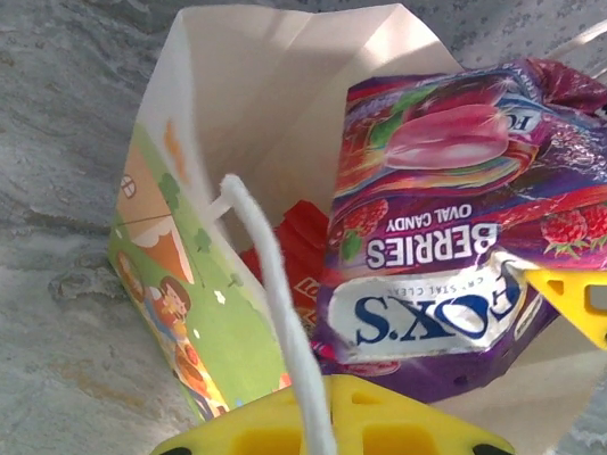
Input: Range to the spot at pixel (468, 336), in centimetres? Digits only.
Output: 15.4
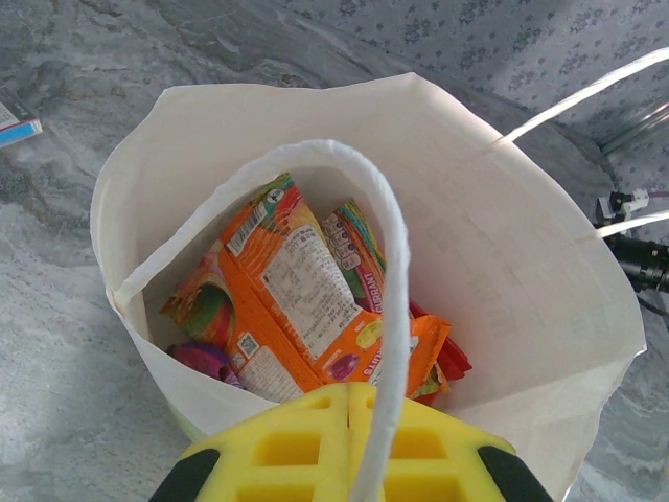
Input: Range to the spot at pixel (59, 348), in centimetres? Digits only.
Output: 30.2
